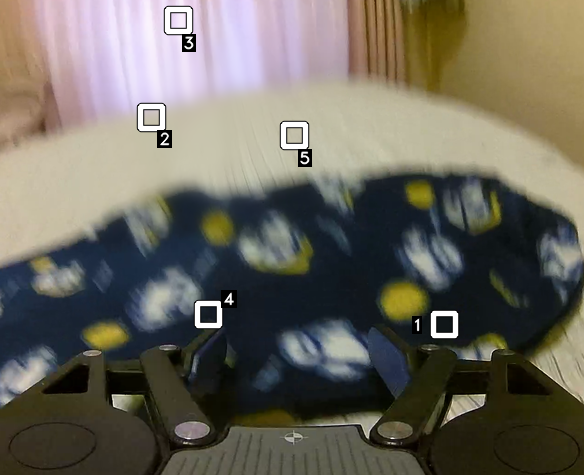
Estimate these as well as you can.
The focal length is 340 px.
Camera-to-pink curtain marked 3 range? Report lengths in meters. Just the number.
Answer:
1.583
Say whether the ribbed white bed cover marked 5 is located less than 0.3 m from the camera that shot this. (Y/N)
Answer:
N
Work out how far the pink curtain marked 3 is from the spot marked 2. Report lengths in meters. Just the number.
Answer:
0.974
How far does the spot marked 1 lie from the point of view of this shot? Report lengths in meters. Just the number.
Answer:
0.181
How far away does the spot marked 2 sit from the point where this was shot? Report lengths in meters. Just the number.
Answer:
1.071
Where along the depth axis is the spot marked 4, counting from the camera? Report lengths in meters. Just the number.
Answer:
0.208
